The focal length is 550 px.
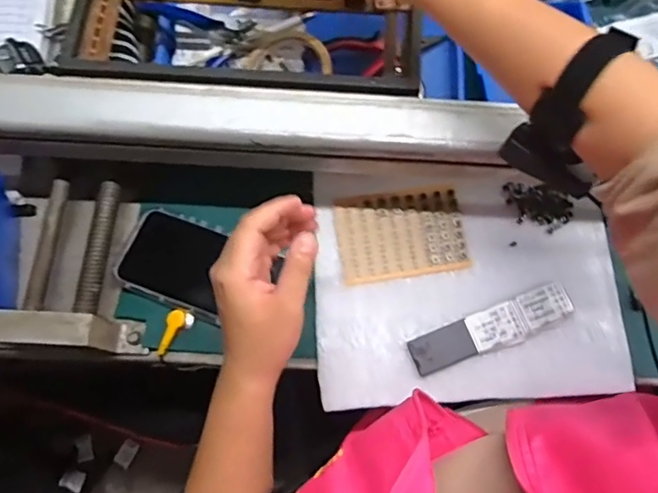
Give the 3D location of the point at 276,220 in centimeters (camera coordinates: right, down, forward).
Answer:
(-3.4, -1.8, 38.4)

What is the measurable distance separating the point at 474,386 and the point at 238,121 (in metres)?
0.306

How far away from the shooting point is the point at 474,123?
1.423 ft

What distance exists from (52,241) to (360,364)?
0.987 feet

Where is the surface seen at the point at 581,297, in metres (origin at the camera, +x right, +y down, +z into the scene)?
(0.241, 0.049, 0.494)

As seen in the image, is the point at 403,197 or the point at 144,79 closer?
the point at 144,79

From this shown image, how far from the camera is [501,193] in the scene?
521 millimetres

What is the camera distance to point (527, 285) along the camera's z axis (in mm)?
500

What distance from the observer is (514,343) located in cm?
47.9

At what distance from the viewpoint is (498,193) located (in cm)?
52.2

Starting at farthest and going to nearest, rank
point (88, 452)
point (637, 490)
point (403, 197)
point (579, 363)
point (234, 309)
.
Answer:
point (88, 452) > point (403, 197) > point (579, 363) > point (234, 309) > point (637, 490)

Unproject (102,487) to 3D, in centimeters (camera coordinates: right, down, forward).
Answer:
(-44.8, 48.6, 116.8)

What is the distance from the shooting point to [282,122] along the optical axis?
45.1 centimetres

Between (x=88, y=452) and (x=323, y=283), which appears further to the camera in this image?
(x=88, y=452)

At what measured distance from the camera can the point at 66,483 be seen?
1.128 metres

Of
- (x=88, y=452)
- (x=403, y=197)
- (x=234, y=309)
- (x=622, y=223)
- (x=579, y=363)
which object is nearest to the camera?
(x=622, y=223)

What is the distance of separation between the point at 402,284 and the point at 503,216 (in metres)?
0.122

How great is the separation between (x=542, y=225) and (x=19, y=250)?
19.91 inches

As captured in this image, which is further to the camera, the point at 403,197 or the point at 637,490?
the point at 403,197

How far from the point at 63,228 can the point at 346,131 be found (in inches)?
11.85

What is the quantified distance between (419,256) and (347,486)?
0.243 meters

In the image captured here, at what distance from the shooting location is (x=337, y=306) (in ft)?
1.659

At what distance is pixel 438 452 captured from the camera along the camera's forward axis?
1.313ft
